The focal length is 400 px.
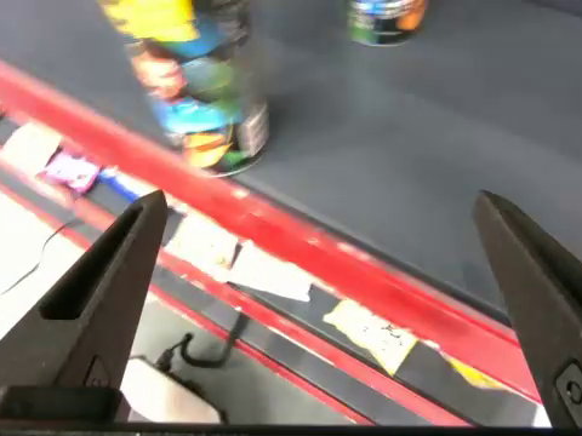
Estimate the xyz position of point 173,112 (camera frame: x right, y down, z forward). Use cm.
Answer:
(-6.6, -6.0, 22.5)

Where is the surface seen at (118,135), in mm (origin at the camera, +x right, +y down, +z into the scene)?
(-135, -64, 311)

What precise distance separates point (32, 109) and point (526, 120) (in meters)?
0.41

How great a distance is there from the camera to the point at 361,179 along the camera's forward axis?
0.28 meters

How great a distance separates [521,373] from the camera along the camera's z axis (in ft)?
0.79

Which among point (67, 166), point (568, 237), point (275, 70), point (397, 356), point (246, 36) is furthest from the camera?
point (67, 166)

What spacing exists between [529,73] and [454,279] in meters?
0.20

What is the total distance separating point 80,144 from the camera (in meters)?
0.35

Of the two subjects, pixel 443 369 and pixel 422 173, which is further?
pixel 443 369

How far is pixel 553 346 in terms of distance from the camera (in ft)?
0.30

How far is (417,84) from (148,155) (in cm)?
21.9

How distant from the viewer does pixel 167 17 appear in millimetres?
167

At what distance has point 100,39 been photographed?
0.36 meters

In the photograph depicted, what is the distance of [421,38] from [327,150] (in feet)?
0.48

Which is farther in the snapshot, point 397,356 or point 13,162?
point 13,162

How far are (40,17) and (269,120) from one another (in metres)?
0.26

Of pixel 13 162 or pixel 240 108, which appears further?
pixel 13 162

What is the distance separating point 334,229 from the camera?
10.38 inches

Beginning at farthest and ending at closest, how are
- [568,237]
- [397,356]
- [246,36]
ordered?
[397,356] > [568,237] > [246,36]

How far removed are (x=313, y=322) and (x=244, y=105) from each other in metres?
0.48

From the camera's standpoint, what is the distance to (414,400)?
1.946 ft

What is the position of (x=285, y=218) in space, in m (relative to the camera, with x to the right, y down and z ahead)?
(-0.004, 0.001, 0.271)

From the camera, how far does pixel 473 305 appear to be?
0.24m
